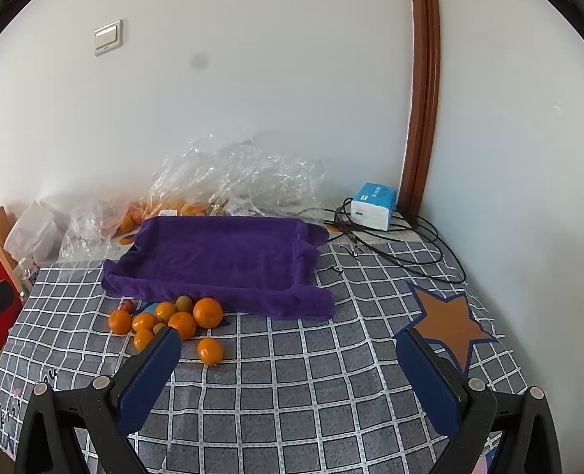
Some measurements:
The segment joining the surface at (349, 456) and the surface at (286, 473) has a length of seven centimetres.
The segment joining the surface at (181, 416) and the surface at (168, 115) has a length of sixty-one centimetres.
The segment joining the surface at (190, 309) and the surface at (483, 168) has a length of sixty centimetres.
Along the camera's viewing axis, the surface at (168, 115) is fifty-two centimetres out.
